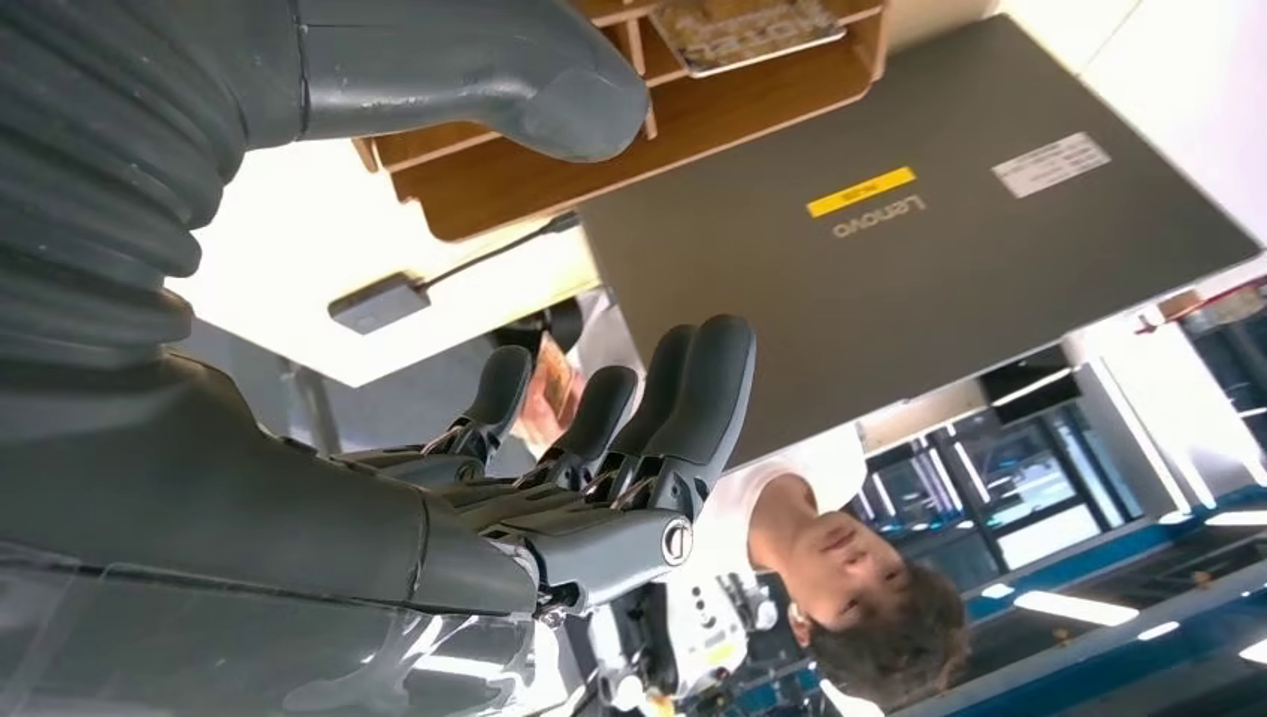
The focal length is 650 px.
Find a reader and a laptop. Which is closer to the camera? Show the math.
Reader: at (377, 303), depth ≈ 55.3 cm
Laptop: at (927, 254), depth ≈ 39.7 cm
Depths: 39.7 < 55.3
Closer to the camera: laptop
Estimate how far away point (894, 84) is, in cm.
46.5
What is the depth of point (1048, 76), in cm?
44.5
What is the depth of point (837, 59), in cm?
26.5
